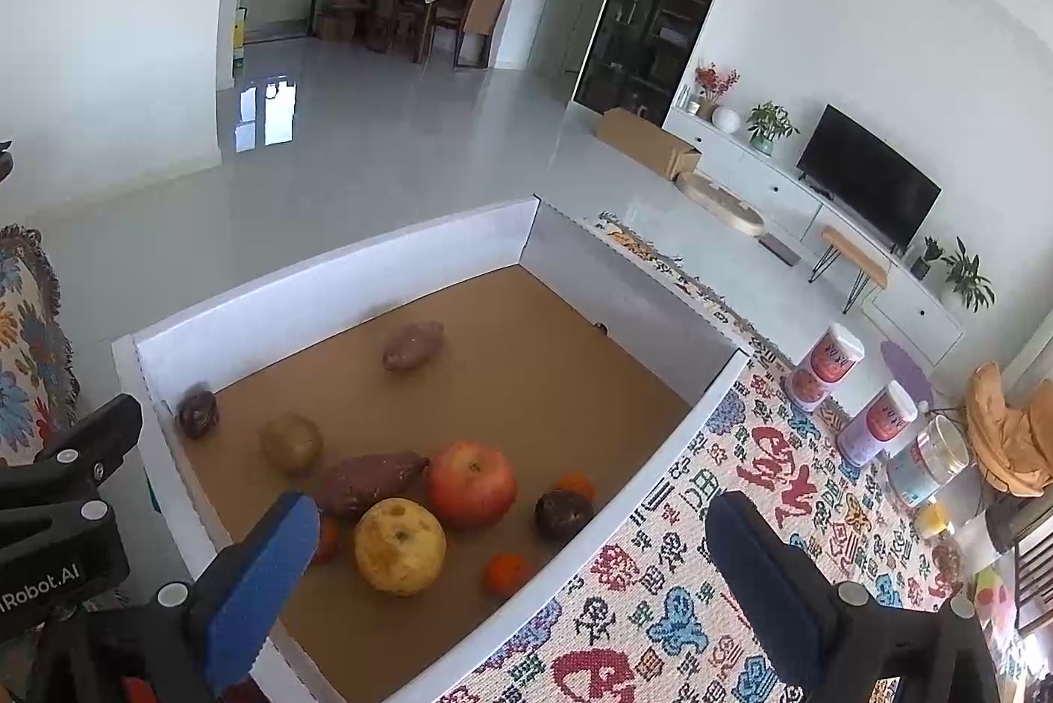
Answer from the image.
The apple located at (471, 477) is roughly 2.5 inches across.
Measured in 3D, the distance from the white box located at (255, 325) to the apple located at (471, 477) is 8.6 inches.
